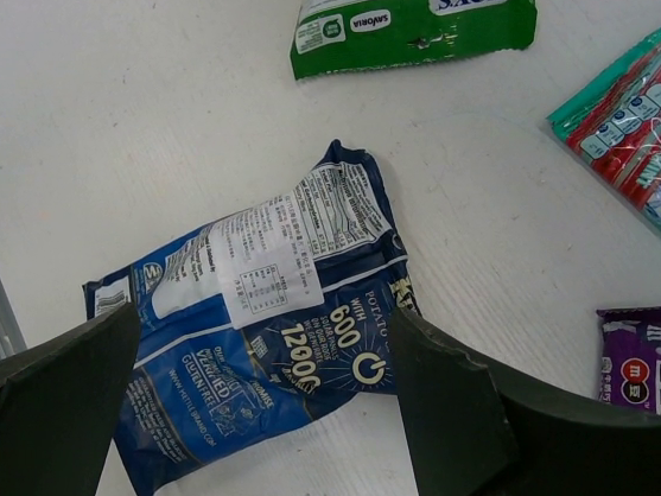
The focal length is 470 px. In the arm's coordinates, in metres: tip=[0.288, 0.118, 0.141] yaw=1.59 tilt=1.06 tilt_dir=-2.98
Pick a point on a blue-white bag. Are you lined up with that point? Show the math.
Blue-white bag: pixel (266, 306)
Where the gripper would land, going straight down: (315, 327)
Offset right in the image ≈ -0.025 m
Offset up in the image ≈ 0.010 m
Image right, in the arm's axes = (cos(yaw), sin(yaw)) = (cos(1.59), sin(1.59)) = (-0.019, 1.000)
Image up, in the arm's axes = (-sin(yaw), cos(yaw)) = (-1.000, -0.019)
Move = offset right * image right + offset up * image up = -0.025 * (-0.019, 1.000) + 0.010 * (-1.000, -0.019) = (-0.010, -0.025) m
New position = tip + move = (0.288, 0.118) + (-0.010, -0.025) = (0.278, 0.093) m
Distance to move = sqrt((-0.010)^2 + (-0.025)^2) = 0.027 m
Lined up (within 0.02 m)? 0.027 >= 0.02, so no
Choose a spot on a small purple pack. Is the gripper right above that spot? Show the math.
Small purple pack: pixel (630, 369)
Where the gripper would land, going straight down: (315, 327)
Offset right in the image ≈ 0.147 m
Offset up in the image ≈ -0.020 m
Image right, in the arm's axes = (cos(yaw), sin(yaw)) = (cos(1.59), sin(1.59)) = (-0.019, 1.000)
Image up, in the arm's axes = (-sin(yaw), cos(yaw)) = (-1.000, -0.019)
Move = offset right * image right + offset up * image up = 0.147 * (-0.019, 1.000) + (-0.020) * (-1.000, -0.019) = (0.017, 0.147) m
New position = tip + move = (0.288, 0.118) + (0.017, 0.147) = (0.305, 0.265) m
Distance to move = sqrt(0.017^2 + 0.147^2) = 0.148 m
Lined up (within 0.02 m)? 0.148 >= 0.02, so no
